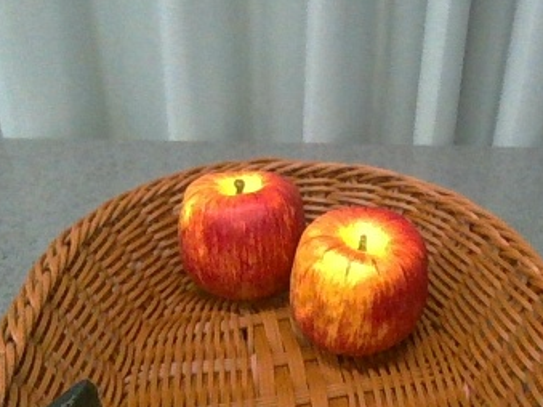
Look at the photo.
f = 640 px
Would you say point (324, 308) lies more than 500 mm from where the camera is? no
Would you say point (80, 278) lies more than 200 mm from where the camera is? yes
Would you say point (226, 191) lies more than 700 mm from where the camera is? no
